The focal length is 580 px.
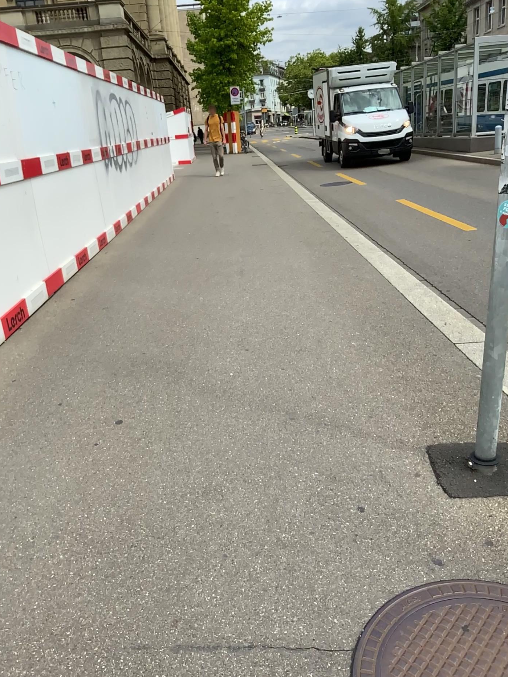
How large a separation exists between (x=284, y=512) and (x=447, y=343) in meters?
1.93

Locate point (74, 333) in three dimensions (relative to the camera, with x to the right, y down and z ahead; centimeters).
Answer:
(-124, -4, 404)

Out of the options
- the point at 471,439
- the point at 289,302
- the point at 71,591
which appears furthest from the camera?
the point at 289,302

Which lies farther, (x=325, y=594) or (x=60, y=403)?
(x=60, y=403)

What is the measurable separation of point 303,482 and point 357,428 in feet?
1.58

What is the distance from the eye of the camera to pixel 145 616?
169 centimetres

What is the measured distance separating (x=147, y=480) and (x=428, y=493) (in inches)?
42.5

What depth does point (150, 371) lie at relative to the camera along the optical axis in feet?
11.0

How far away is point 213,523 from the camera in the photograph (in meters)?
2.06

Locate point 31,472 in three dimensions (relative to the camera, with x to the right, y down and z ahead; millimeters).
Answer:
(-921, 551, 2416)

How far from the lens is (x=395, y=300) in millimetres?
4457

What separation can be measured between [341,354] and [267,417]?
0.86m

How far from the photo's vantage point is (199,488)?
2258 millimetres

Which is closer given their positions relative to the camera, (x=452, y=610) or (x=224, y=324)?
(x=452, y=610)

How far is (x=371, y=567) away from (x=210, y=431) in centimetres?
105

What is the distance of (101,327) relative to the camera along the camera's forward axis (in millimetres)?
4116

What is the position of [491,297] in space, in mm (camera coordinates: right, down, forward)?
(818, -141, 2008)

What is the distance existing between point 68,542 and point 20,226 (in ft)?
10.5

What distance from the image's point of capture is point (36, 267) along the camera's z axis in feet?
15.3

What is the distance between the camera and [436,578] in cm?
178

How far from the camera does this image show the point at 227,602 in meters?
1.72

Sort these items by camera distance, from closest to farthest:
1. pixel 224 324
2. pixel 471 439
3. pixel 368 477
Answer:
pixel 368 477
pixel 471 439
pixel 224 324

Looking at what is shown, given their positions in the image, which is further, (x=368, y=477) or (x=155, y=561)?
(x=368, y=477)
